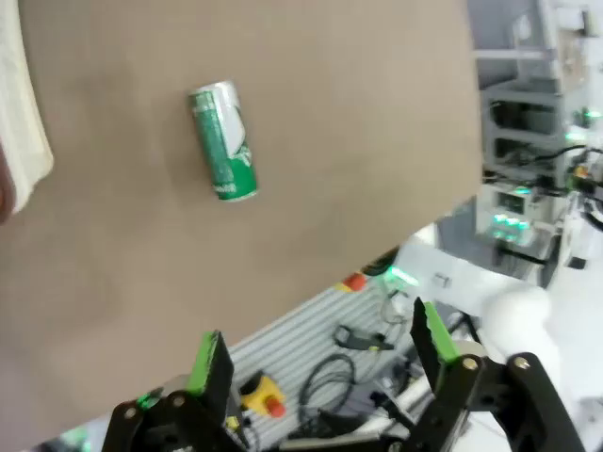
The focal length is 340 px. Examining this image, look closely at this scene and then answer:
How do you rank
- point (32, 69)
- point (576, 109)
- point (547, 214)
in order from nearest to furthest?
point (32, 69), point (576, 109), point (547, 214)

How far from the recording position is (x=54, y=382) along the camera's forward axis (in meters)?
0.348

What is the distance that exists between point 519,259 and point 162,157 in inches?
150.59

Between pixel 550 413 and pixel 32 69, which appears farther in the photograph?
pixel 32 69

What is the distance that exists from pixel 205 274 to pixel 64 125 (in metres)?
0.260

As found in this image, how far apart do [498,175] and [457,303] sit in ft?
6.931

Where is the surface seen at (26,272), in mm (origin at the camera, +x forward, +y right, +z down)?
(305, -323, 48)

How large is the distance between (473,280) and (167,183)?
2.108 feet

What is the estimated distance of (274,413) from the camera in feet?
2.145

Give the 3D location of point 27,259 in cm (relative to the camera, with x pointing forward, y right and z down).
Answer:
(30.3, -31.8, 3.2)

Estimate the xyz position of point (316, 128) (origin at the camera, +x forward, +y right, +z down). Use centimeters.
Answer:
(46.9, 1.9, -14.6)

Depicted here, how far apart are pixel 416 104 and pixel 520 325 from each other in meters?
0.455

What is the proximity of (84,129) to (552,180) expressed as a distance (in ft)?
8.142

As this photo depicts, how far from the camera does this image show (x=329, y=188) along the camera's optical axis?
20.18 inches

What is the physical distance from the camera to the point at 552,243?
8.745 feet

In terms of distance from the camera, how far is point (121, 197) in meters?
0.352

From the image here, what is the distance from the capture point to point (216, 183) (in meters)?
0.379

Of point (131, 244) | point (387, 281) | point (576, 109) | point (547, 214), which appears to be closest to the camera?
point (131, 244)

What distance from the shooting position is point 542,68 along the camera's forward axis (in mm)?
2441

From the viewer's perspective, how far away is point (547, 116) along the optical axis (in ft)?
6.460

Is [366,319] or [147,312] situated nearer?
[147,312]

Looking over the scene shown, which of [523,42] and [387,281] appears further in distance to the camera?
[523,42]

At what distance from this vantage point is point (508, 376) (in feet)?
0.304
